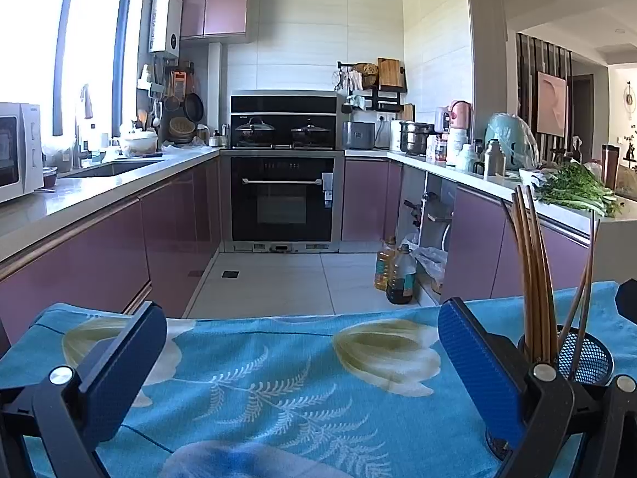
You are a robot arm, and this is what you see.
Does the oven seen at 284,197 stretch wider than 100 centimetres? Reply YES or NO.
NO

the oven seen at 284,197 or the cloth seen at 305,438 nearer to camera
cloth

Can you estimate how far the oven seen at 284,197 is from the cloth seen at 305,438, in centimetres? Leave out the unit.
224.4

